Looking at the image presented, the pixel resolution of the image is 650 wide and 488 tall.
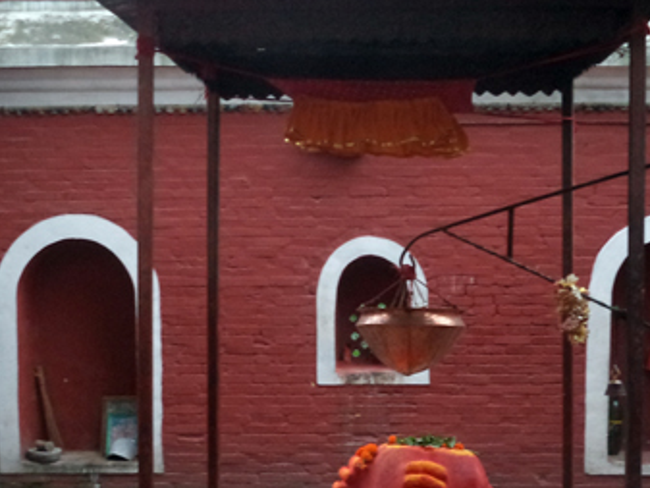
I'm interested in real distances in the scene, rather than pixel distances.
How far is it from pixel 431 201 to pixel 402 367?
13.0 ft

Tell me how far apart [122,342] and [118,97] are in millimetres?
2224

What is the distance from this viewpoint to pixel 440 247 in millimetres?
8514

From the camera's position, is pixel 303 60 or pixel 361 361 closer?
pixel 303 60

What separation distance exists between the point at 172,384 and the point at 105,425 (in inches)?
35.2

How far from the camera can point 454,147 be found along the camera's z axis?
5185 millimetres

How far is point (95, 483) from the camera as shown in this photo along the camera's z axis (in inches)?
340

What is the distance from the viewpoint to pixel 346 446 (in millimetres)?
8496

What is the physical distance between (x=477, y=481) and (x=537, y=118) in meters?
4.54

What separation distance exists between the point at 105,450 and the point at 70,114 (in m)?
2.77

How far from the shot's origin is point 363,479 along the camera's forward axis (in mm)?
4516

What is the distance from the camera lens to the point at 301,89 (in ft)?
16.8

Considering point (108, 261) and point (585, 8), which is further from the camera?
point (108, 261)

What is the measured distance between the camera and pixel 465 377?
8448 millimetres

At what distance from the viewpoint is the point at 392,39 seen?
13.6ft

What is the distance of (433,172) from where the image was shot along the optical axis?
8442 mm

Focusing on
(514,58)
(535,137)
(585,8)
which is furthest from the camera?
(535,137)

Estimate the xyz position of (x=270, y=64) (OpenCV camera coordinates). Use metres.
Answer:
(-0.25, -0.85, 5.16)

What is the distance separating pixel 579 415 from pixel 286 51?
4641 mm

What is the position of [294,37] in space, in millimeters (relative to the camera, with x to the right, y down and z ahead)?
(-118, -799, 4244)

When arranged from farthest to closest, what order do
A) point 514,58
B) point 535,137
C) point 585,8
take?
1. point 535,137
2. point 514,58
3. point 585,8

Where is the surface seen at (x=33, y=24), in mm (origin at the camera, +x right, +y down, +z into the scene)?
(-2394, -1802, 9053)

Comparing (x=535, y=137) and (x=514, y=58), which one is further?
(x=535, y=137)
